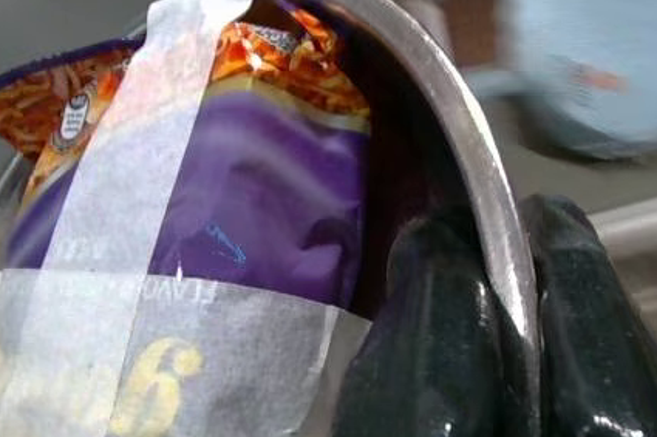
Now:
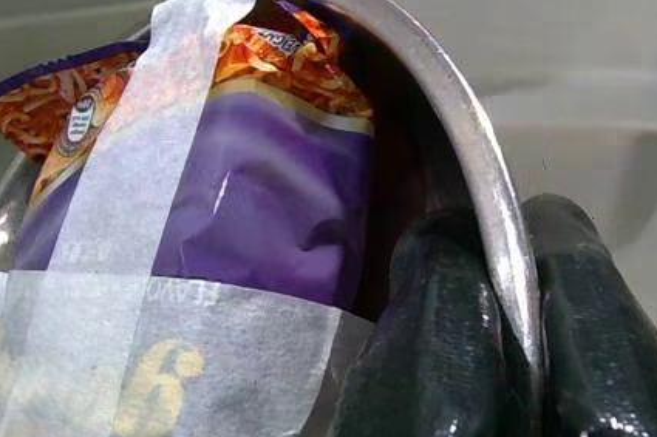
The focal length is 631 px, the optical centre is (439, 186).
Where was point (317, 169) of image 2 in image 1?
moved
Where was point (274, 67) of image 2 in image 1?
moved
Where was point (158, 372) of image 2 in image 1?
moved
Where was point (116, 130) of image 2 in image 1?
moved
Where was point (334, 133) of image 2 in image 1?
moved
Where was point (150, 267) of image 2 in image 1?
moved
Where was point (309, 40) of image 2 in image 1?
moved
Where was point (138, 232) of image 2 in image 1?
moved
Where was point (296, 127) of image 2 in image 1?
moved
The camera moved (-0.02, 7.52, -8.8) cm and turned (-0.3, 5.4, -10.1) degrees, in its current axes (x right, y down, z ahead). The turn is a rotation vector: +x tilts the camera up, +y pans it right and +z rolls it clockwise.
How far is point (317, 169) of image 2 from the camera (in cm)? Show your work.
Same point in image 1: it moved, so can't triangulate
Depth ~ 10.9 cm
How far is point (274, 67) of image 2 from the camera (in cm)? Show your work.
Same point in image 1: it moved, so can't triangulate
Depth ~ 11.1 cm
